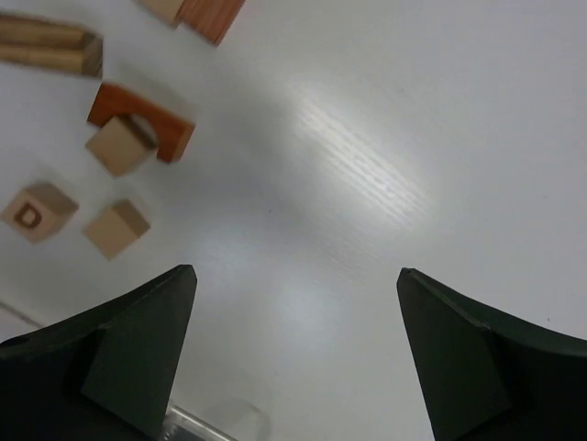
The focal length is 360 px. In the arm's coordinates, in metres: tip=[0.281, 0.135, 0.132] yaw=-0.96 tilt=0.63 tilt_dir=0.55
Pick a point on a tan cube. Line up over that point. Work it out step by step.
Tan cube: at (41, 209)
Where the gripper would land: (286, 209)
Gap right in the image ≈ -0.181 m
Gap up in the image ≈ 0.007 m
Image right, in the arm's axes = (cos(yaw), sin(yaw)) = (cos(-0.96), sin(-0.96)) = (0.574, -0.819)
Image up, in the arm's axes = (-sin(yaw), cos(yaw)) = (0.819, 0.574)
Move = gap right · image right + gap up · image up = -0.181 · (0.574, -0.819) + 0.007 · (0.819, 0.574) = (-0.098, 0.152) m
Target = tip + move = (0.281, 0.135) + (-0.098, 0.152) = (0.183, 0.287) m
Distance to move = √((-0.098)² + 0.152²) = 0.181 m
Lined up before the move (within 0.02 m)? 0.181 ≥ 0.02, so no
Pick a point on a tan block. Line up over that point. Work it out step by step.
Tan block: at (121, 146)
Where the gripper would land: (286, 209)
Gap right in the image ≈ -0.114 m
Gap up in the image ≈ 0.052 m
Image right, in the arm's axes = (cos(yaw), sin(yaw)) = (cos(-0.96), sin(-0.96)) = (0.574, -0.819)
Image up, in the arm's axes = (-sin(yaw), cos(yaw)) = (0.819, 0.574)
Move = gap right · image right + gap up · image up = -0.114 · (0.574, -0.819) + 0.052 · (0.819, 0.574) = (-0.023, 0.123) m
Target = tip + move = (0.281, 0.135) + (-0.023, 0.123) = (0.258, 0.258) m
Distance to move = √((-0.023)² + 0.123²) = 0.125 m
Lined up before the move (within 0.02 m)? 0.125 ≥ 0.02, so no
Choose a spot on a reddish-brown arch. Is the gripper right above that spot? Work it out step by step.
Reddish-brown arch: at (115, 101)
Where the gripper would land: (286, 209)
Gap right in the image ≈ -0.116 m
Gap up in the image ≈ 0.081 m
Image right, in the arm's axes = (cos(yaw), sin(yaw)) = (cos(-0.96), sin(-0.96)) = (0.574, -0.819)
Image up, in the arm's axes = (-sin(yaw), cos(yaw)) = (0.819, 0.574)
Move = gap right · image right + gap up · image up = -0.116 · (0.574, -0.819) + 0.081 · (0.819, 0.574) = (0.000, 0.141) m
Target = tip + move = (0.281, 0.135) + (0.000, 0.141) = (0.281, 0.276) m
Distance to move = √(0.000² + 0.141²) = 0.141 m
Lined up (within 0.02 m)? 0.141 ≥ 0.02, so no
